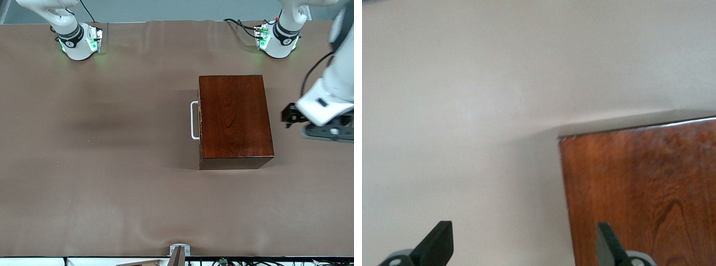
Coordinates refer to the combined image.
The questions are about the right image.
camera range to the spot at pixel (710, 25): 52.1 cm
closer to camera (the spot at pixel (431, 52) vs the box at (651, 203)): the box at (651, 203)
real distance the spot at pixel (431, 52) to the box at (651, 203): 57.2 cm
